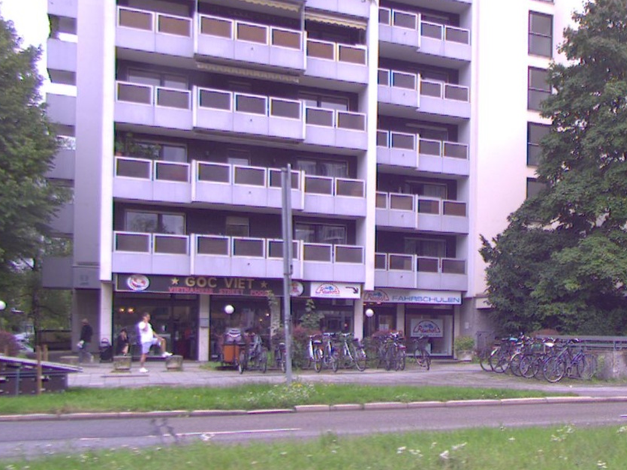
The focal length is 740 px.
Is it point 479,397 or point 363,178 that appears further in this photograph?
point 363,178

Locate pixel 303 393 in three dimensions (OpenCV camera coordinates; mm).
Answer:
(-177, 3001, 14613)

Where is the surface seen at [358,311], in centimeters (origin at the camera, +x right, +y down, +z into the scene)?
(211, 339, 3402)

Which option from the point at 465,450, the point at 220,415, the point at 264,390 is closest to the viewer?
the point at 465,450

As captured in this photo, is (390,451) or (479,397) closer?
(390,451)

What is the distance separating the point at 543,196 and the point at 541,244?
1.95 m

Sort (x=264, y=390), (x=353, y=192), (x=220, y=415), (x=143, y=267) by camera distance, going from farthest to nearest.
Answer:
(x=353, y=192) → (x=143, y=267) → (x=264, y=390) → (x=220, y=415)

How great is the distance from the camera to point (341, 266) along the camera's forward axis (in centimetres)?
3240

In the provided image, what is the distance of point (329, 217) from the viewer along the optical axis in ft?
112

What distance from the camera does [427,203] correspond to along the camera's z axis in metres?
36.7

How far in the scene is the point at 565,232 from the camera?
30042mm

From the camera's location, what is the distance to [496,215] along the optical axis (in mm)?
37197

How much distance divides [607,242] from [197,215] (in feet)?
55.7

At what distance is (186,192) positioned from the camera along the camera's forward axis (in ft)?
103

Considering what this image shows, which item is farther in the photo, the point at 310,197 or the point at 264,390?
the point at 310,197

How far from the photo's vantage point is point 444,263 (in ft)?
120

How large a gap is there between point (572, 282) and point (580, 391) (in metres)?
11.4

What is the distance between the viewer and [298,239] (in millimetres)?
31522

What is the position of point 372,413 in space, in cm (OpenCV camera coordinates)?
(102, 297, 1267)

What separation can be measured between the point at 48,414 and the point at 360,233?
21.1 m

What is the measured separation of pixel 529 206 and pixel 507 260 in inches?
99.7

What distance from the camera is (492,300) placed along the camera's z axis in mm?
31349

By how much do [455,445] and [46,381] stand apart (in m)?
10.0
